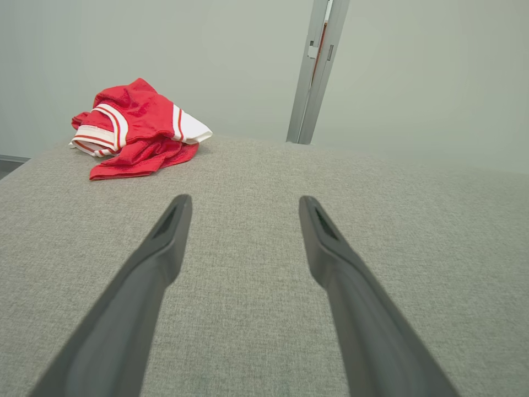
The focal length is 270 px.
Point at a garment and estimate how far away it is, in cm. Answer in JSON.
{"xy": [135, 128], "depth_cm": 34.7}
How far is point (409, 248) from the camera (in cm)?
25.8
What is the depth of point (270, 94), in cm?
71.2
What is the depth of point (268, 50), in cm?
65.6
